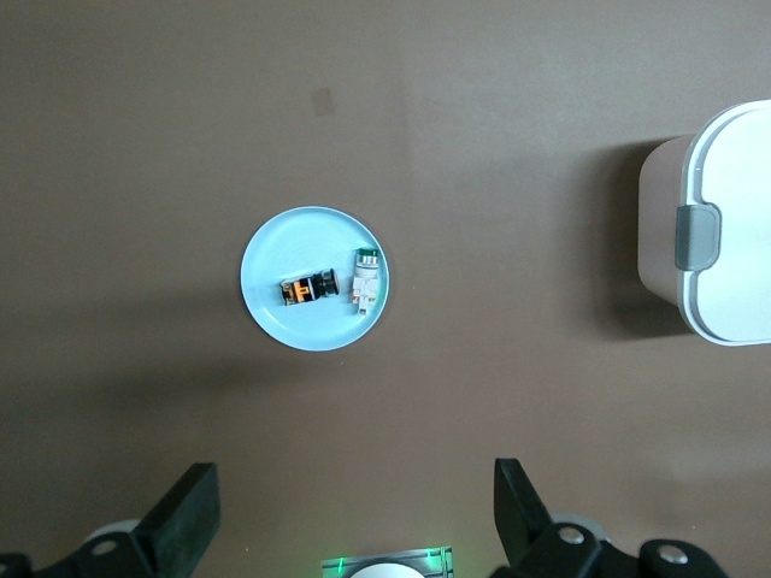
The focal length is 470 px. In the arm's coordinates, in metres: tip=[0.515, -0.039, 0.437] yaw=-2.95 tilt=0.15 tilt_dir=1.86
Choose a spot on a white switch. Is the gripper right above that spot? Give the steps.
White switch: pixel (364, 277)
Going straight down, the gripper lands at: (376, 264)
Offset right in the image ≈ -0.015 m
Offset up in the image ≈ -0.014 m
Image right, in the arm's axes = (cos(yaw), sin(yaw)) = (cos(-2.95), sin(-2.95)) = (-0.982, -0.190)
Image up, in the arm's axes = (-sin(yaw), cos(yaw)) = (0.190, -0.982)
Move = offset right × image right + offset up × image up = -0.015 × (-0.982, -0.190) + (-0.014) × (0.190, -0.982) = (0.012, 0.017) m
Goal = tip + move = (0.515, -0.039) + (0.012, 0.017) = (0.527, -0.022) m
Distance to move = √(0.012² + 0.017²) = 0.021 m
Lined up (within 0.02 m)? 0.021 ≥ 0.02, so no
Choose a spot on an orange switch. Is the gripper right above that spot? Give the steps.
Orange switch: pixel (310, 290)
Going straight down, the gripper lands at: (376, 264)
Offset right in the image ≈ -0.081 m
Offset up in the image ≈ -0.029 m
Image right, in the arm's axes = (cos(yaw), sin(yaw)) = (cos(-2.95), sin(-2.95)) = (-0.982, -0.190)
Image up, in the arm's axes = (-sin(yaw), cos(yaw)) = (0.190, -0.982)
Move = offset right × image right + offset up × image up = -0.081 × (-0.982, -0.190) + (-0.029) × (0.190, -0.982) = (0.074, 0.044) m
Goal = tip + move = (0.515, -0.039) + (0.074, 0.044) = (0.589, 0.005) m
Distance to move = √(0.074² + 0.044²) = 0.086 m
Lined up (within 0.02 m)? 0.086 ≥ 0.02, so no
